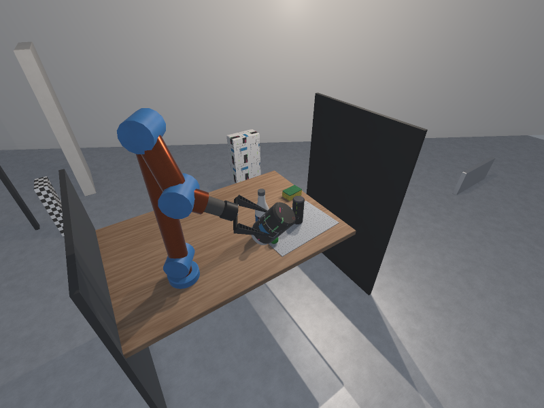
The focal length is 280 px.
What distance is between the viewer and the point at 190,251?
1008 millimetres

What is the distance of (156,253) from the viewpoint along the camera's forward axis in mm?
1157

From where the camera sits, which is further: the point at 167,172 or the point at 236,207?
the point at 236,207

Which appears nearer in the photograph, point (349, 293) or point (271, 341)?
point (271, 341)

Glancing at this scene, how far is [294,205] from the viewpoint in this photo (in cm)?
124.2

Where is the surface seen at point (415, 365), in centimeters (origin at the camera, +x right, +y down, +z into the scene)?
(76.2, 86.0, 147.1)

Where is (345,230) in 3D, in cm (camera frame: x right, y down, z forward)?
(34.0, 12.1, 127.4)

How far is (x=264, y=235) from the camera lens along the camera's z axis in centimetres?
86.4

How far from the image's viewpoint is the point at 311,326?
1.649 m

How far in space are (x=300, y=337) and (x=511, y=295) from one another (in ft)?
4.730

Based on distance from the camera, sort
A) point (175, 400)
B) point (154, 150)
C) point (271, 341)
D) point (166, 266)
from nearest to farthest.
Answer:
point (154, 150) → point (166, 266) → point (175, 400) → point (271, 341)

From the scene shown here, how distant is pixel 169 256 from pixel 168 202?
31.2 cm

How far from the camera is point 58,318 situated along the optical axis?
1.692m

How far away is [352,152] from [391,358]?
1.139 meters

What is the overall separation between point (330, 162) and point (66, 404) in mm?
1859

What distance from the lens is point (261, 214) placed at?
3.783 feet

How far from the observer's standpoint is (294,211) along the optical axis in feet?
4.131

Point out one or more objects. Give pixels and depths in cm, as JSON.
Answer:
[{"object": "sponge", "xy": [292, 192], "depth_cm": 145.4}, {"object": "jar", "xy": [274, 223], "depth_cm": 84.2}, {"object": "can", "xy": [298, 209], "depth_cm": 124.3}]
